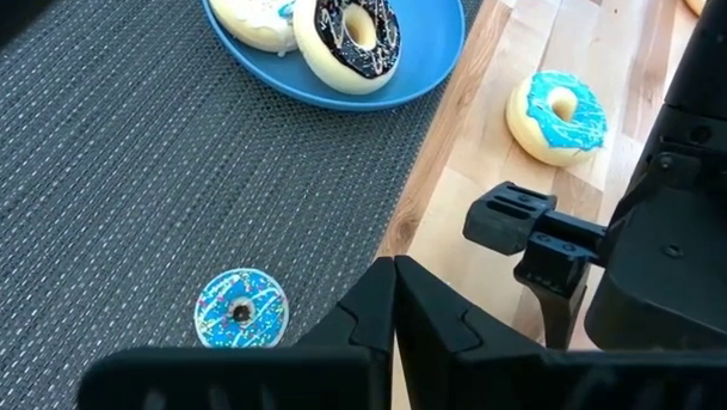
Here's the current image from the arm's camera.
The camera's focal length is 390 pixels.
### Nearer to camera: the blue plate near 424,61, or the white donut near 253,11?
The white donut.

### Nearer to camera: point 478,220, or the chocolate donut near 357,34?
Point 478,220.

### Nearer to camera: point 423,83, or point 179,322?
Point 179,322.

### Nearer to camera: point 278,221, or point 561,110?
Point 278,221.

### Nearer to camera: point 162,267, or point 368,240?
Point 162,267.

